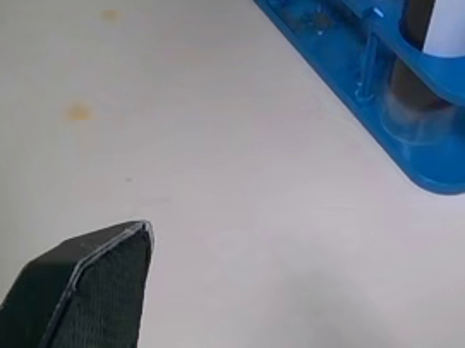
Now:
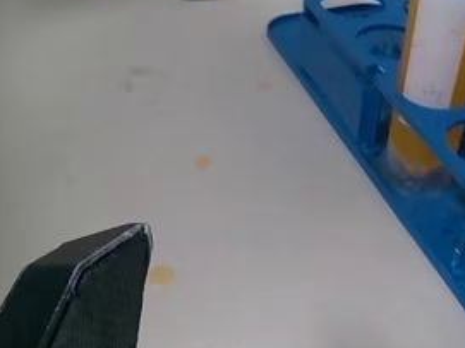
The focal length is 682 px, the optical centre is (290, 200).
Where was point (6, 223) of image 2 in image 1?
out of view
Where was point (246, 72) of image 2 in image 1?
out of view
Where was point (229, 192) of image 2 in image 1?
[146, 47]
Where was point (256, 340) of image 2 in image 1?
[186, 169]
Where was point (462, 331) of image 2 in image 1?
[367, 149]
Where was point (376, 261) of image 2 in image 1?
[288, 97]
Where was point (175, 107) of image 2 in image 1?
out of view
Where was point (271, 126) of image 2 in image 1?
out of view
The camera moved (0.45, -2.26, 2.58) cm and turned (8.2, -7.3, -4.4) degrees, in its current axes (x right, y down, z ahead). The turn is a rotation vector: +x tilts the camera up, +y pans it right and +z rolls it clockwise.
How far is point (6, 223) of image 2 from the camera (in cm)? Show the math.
Match in image 1: out of view, so can't triangulate
Depth by eye ≈ 24.8 cm
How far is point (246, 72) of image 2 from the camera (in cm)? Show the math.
Match in image 1: out of view, so can't triangulate
Depth by eye ≈ 33.5 cm
